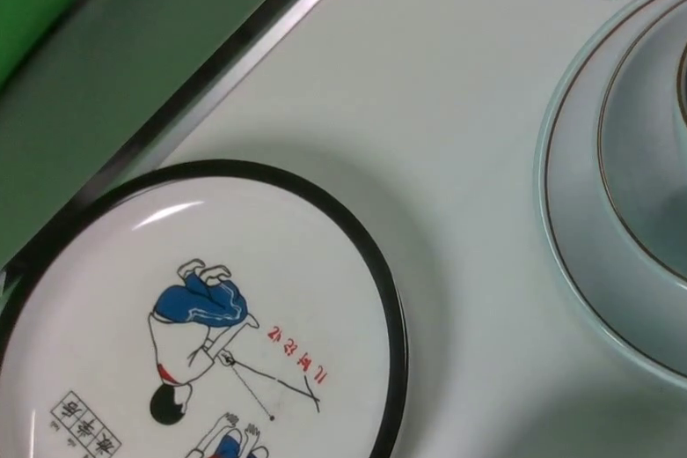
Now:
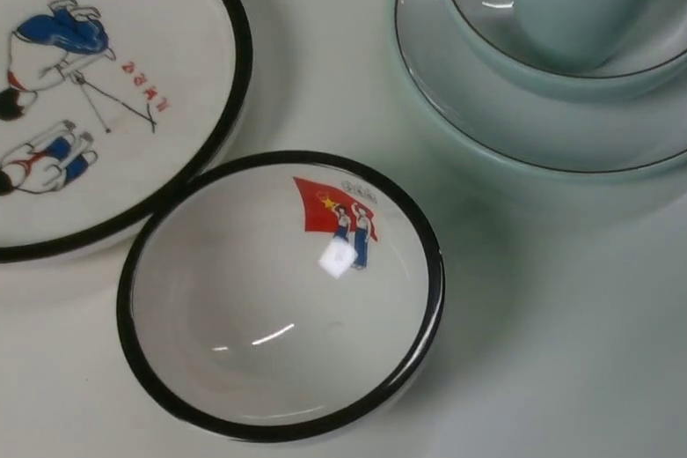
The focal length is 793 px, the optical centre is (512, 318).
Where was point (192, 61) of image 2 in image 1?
[337, 314]
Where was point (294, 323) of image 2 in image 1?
out of view
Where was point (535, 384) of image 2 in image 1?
out of view
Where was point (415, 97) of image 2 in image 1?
[592, 319]
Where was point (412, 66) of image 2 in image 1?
[580, 276]
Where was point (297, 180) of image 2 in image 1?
out of view
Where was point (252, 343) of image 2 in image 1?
out of view
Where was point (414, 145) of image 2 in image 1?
[598, 363]
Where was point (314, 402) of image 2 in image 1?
out of view
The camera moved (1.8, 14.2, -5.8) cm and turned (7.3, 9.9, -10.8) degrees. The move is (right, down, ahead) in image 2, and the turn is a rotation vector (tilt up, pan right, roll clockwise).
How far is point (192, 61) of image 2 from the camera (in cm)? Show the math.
Match in image 1: (337, 314)
Lens distortion: small
With the camera's turn undone = (337, 314) rotated by (-7.3, -9.9, 10.8) degrees = (180, 369)
Shift in y = 369 - 61 = 308 px
Pixels from centre = 369 - 318 = 51 px
Depth = (focal length × move down - pixels from centre × move ahead) / shift = (793 × 14.2 - 51 × (-5.8)) / 308 = (11260.6 - (-295.8)) / 308 = 11556.4 / 308 = 37.5 cm
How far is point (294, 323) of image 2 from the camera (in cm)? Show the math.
Match in image 1: out of view, so can't triangulate
Depth ≈ 32.4 cm
